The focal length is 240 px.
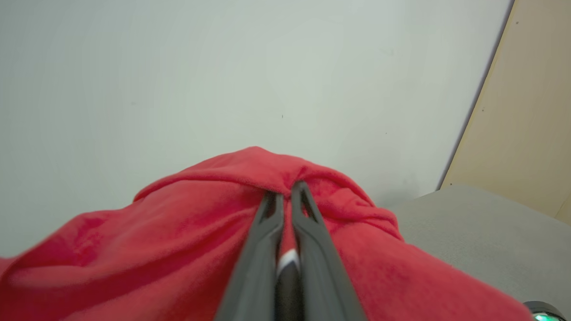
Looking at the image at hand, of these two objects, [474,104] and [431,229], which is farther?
[474,104]

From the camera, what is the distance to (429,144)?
1247mm

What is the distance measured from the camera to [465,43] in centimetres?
110.7

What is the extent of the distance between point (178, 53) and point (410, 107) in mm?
939

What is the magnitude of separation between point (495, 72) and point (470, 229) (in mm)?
1015

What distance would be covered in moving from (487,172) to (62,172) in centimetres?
177.9

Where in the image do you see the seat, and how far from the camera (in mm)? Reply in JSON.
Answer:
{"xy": [479, 225], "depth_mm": 725}

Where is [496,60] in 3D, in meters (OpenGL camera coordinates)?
(1.106, 0.526, -1.213)

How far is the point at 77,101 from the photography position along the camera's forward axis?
0.403 meters

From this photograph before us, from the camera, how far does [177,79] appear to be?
489 mm

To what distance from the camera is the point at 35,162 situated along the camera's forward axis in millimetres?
392

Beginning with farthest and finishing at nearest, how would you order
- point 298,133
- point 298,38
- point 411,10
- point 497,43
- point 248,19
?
1. point 497,43
2. point 411,10
3. point 298,133
4. point 298,38
5. point 248,19

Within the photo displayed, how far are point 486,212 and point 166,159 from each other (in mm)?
1035

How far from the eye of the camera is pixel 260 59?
0.579m

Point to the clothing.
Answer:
[165, 236]

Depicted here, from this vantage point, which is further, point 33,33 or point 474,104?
point 474,104

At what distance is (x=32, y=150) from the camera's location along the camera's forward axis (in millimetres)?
384

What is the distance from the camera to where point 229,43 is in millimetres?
526

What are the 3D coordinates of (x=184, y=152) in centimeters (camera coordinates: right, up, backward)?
(-23.2, 1.9, -54.4)
